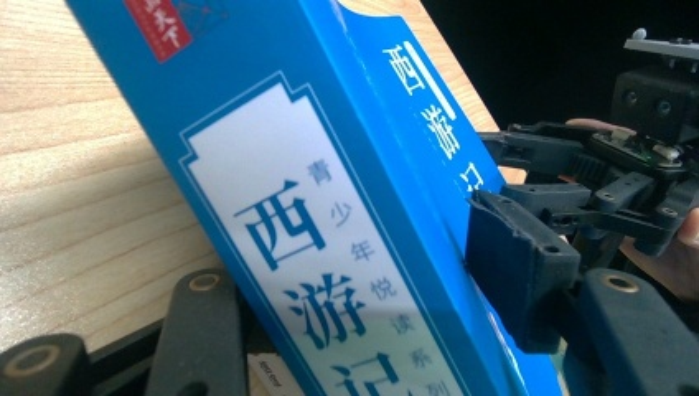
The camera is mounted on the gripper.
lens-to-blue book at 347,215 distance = 60mm
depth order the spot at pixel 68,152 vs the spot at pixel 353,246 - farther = The spot at pixel 68,152
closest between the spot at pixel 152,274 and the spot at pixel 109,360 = The spot at pixel 109,360
